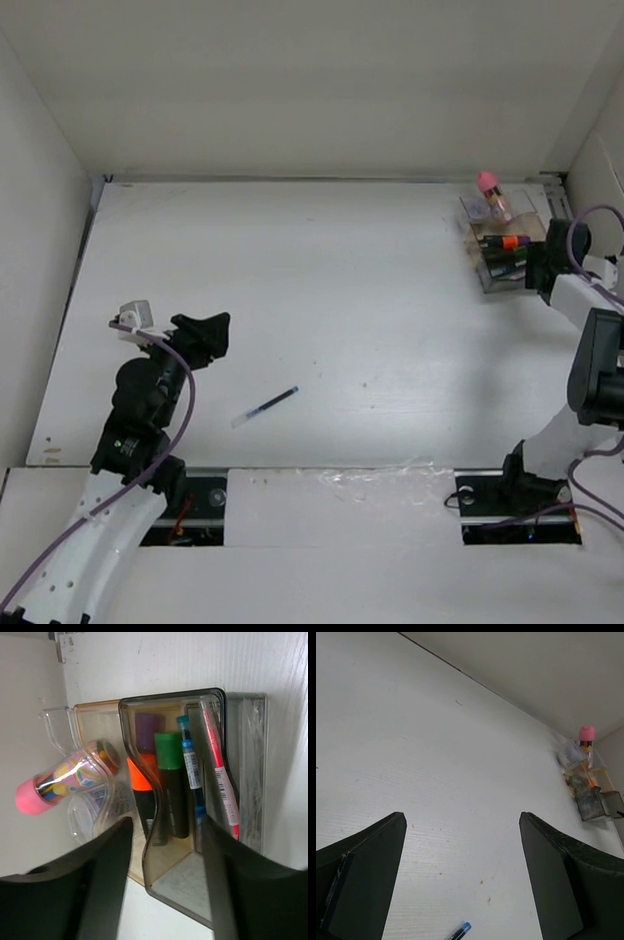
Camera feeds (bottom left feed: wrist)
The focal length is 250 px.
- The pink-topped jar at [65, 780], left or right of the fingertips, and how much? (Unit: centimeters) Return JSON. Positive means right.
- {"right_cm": -11.3}
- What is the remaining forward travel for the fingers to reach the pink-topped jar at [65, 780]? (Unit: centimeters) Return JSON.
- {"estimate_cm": 10.0}
